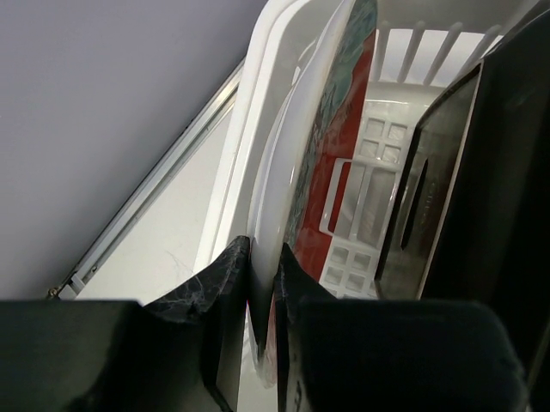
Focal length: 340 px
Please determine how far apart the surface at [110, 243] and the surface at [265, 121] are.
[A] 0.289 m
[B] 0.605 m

A

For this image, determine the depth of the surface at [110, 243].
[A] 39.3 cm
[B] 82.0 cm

A

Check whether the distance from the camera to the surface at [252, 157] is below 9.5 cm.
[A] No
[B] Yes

A

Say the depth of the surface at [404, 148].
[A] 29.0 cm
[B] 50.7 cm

A

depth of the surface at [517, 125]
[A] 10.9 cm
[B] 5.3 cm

A

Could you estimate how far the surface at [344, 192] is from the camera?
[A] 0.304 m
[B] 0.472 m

A

